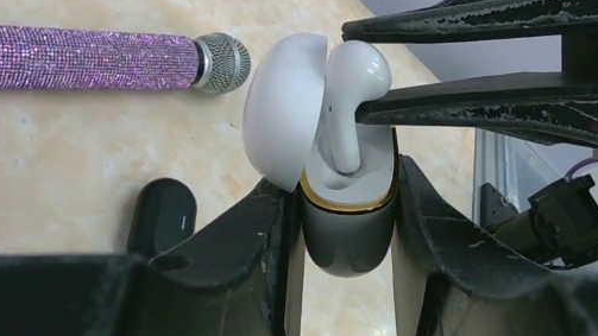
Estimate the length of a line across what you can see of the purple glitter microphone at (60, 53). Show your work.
True size ≈ 3.8 cm
Endpoints: (59, 89), (62, 28)
Apparent size = √((62 − 59)² + (89 − 28)²) = 61 px
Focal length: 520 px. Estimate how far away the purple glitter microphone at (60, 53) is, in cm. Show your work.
Distance from the camera = focal length × true size / apparent size = 520 × 3.8 / 61 = 32.4 cm
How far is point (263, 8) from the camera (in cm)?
56.6
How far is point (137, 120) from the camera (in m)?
0.37
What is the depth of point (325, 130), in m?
0.12
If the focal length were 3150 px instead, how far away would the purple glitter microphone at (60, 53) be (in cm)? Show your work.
Distance from the camera = focal length × true size / apparent size = 3150 × 3.8 / 61 = 196.2 cm
